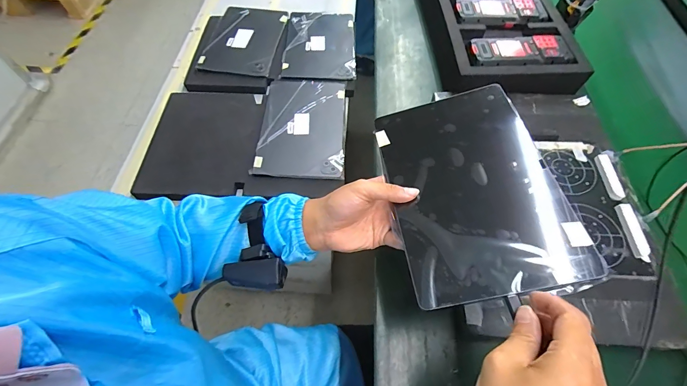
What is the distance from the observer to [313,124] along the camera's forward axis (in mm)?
664

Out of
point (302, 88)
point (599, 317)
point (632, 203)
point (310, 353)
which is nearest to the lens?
point (599, 317)

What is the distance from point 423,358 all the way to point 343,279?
2.354 ft

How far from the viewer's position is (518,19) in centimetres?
59.1

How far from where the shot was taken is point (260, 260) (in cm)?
37.4

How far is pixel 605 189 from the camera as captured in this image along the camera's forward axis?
448 millimetres

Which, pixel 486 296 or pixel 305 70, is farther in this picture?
pixel 305 70

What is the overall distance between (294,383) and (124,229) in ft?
1.180

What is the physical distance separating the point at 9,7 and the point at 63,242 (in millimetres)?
2130

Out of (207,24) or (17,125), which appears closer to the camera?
(207,24)

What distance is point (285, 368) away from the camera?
52.9cm

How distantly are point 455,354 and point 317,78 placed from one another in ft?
1.945

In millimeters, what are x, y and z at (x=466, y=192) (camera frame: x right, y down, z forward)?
(134, -1, 354)

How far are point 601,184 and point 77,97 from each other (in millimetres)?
1850

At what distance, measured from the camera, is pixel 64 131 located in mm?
1383

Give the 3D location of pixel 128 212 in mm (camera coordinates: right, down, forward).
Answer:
(-226, 20, 341)

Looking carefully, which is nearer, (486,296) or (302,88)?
(486,296)

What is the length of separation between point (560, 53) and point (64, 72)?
1932 mm

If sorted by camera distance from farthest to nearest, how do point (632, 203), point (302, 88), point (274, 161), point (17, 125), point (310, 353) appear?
point (17, 125)
point (302, 88)
point (274, 161)
point (310, 353)
point (632, 203)

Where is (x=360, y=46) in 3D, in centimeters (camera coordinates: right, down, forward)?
(7.0, -60.0, 132.6)

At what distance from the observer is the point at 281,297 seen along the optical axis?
3.574ft

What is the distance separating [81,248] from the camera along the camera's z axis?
0.806 feet

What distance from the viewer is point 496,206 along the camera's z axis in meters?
0.335
